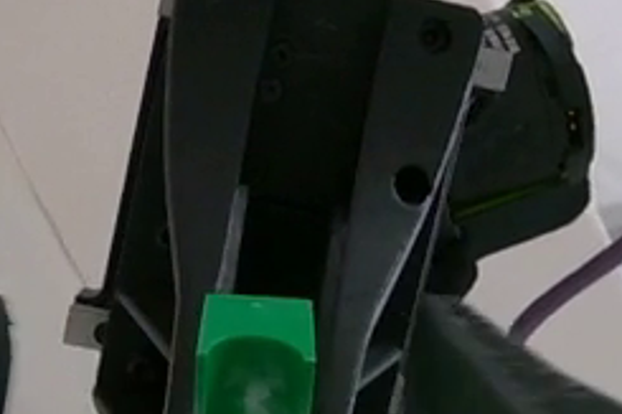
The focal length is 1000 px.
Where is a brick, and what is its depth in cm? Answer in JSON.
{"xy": [252, 397], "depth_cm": 14.3}
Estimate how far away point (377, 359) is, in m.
0.203
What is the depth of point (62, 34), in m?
0.795
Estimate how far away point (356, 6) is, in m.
0.214
